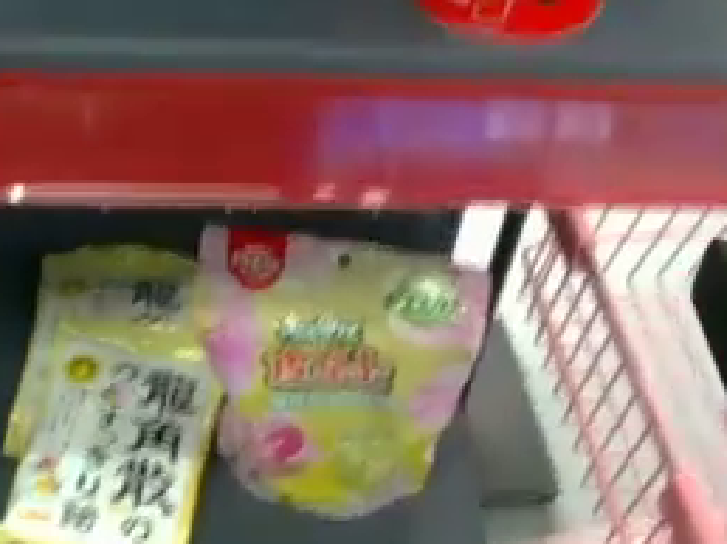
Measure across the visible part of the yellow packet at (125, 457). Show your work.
Real span ≈ 11.6 cm
Edge pixels: (36, 439), (202, 473)
Span in pixels = √((202 − 36)² + (473 − 439)²) = 169 px
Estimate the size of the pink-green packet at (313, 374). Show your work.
Real span ≈ 15.3 cm
Edge pixels: (215, 362), (464, 393)
Span in pixels = √((464 − 215)² + (393 − 362)²) = 251 px
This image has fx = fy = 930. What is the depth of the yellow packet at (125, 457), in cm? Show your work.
Distance from the camera = focal length × real span ÷ span in pixels = 930 × 11.6 ÷ 169 = 63.8 cm
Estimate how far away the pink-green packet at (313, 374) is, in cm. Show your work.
Distance from the camera = focal length × real span ÷ span in pixels = 930 × 15.3 ÷ 251 = 56.7 cm
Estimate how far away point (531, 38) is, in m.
0.29
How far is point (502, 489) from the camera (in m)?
1.18
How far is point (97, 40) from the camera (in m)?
0.28
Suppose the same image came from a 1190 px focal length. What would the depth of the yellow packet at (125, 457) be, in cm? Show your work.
Distance from the camera = focal length × real span ÷ span in pixels = 1190 × 11.6 ÷ 169 = 81.7 cm
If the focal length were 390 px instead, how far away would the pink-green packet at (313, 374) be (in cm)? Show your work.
Distance from the camera = focal length × real span ÷ span in pixels = 390 × 15.3 ÷ 251 = 23.8 cm
